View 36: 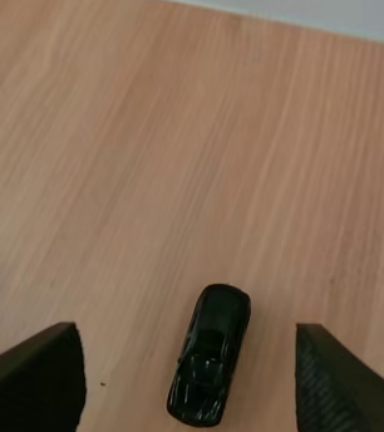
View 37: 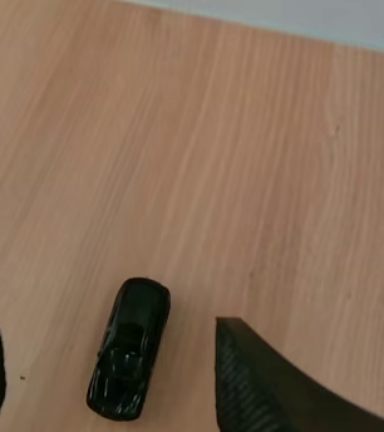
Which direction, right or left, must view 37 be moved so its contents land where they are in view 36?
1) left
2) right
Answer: 2
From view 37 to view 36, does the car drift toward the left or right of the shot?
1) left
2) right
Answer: 2
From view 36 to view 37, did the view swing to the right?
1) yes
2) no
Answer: 1
